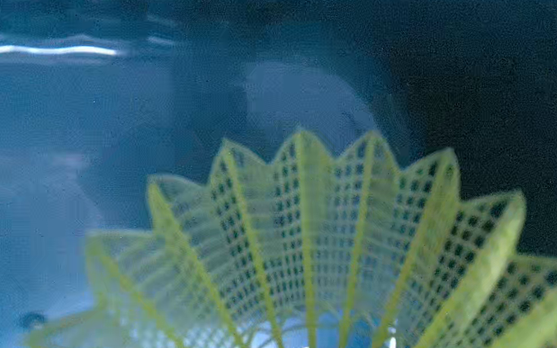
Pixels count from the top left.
How far from the camera would you say the point at (x=157, y=97) is?
Options: 101 millimeters | 177 millimeters
101 millimeters
How far off is the point at (x=338, y=89) from whoever took this picture?
Options: 423 millimeters | 833 millimeters | 215 millimeters | 109 millimeters
109 millimeters
Find the depth of the point at (x=175, y=23).
Options: 161 millimeters | 98 millimeters
98 millimeters
How far is the point at (x=71, y=135) from me, looking through this camera?
Options: 99 millimeters | 51 millimeters
99 millimeters
How far from the camera would you say the point at (x=49, y=175) is?
Options: 99 millimeters | 190 millimeters | 52 millimeters
99 millimeters
Need depth of the point at (x=40, y=207) from the camera.
Options: 100 millimeters | 197 millimeters | 51 millimeters
100 millimeters
